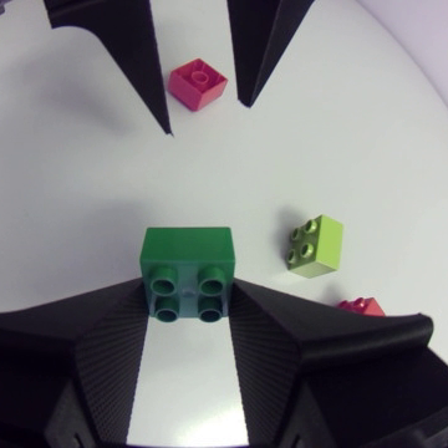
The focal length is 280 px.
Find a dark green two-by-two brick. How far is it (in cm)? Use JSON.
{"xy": [188, 270], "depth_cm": 10.0}
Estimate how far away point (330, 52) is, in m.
0.304
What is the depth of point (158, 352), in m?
0.143
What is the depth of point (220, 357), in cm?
14.8
